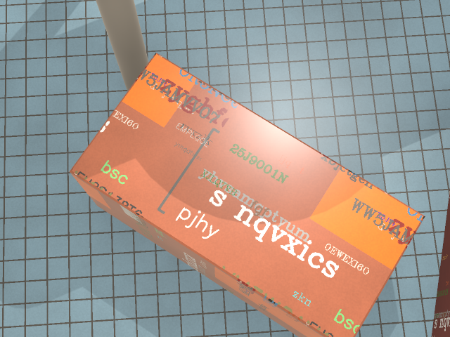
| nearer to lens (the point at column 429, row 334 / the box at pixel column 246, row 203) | The box at pixel column 246, row 203. |
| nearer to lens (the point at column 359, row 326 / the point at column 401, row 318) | The point at column 359, row 326. |
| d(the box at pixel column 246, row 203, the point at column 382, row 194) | 5.6 cm. |
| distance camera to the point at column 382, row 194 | 29.1 cm. |
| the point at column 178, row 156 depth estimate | 29.4 cm. |
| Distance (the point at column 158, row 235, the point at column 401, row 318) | 13.0 cm. |
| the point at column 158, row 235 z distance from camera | 31.0 cm. |
